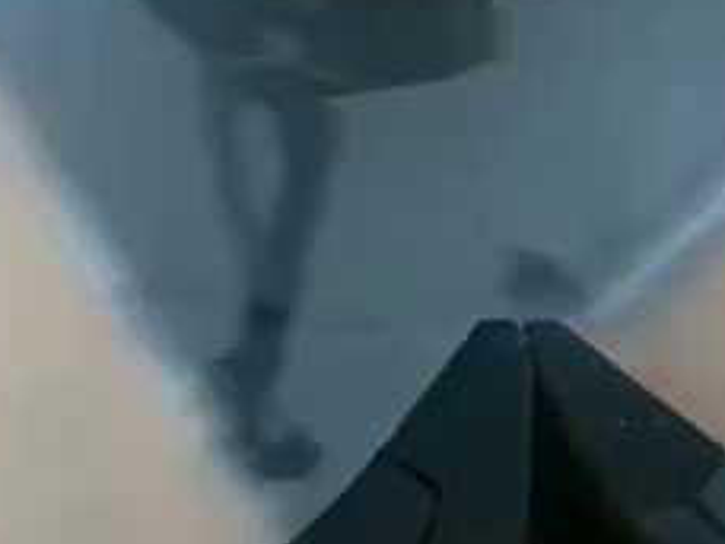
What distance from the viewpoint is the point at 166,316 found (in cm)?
13.4

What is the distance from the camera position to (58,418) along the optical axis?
13.1 centimetres

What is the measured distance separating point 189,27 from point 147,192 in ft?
0.079

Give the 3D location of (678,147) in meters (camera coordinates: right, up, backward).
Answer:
(0.037, 0.014, -0.117)

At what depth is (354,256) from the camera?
0.128 m

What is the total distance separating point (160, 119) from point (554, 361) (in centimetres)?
7.1

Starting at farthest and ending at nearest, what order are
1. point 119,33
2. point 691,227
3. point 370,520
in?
point 119,33 > point 691,227 > point 370,520

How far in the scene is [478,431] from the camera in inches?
3.16

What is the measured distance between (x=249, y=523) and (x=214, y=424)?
13mm

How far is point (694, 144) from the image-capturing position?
0.117 meters

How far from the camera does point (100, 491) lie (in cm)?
12.7

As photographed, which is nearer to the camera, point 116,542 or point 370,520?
point 370,520

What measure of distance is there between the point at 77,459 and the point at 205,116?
4.7 cm

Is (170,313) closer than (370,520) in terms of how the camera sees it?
No

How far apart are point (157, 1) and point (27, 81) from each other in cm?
2.2

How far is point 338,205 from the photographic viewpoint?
13.0 centimetres

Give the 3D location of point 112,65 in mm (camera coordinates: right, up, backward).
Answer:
(-35, 29, -145)

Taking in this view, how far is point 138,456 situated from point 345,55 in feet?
0.187

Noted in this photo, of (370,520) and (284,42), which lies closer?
(370,520)

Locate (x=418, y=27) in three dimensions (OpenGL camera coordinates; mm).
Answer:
(7, 32, -132)

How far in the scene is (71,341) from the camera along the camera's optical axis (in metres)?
0.133

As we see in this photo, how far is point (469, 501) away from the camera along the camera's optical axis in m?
0.069

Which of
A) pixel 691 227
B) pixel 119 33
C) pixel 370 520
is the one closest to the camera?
pixel 370 520
